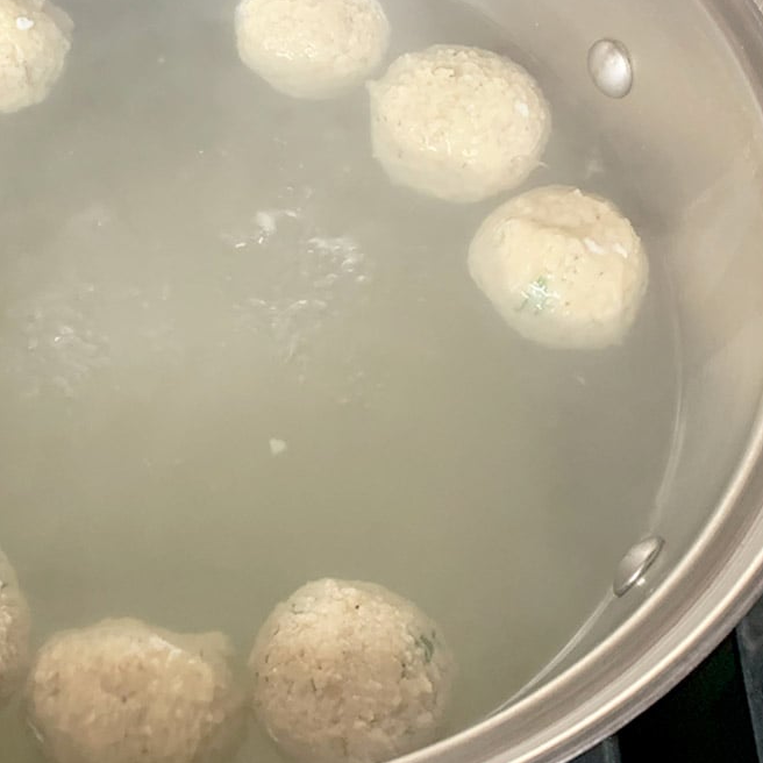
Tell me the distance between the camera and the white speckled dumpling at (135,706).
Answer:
36.7 cm.
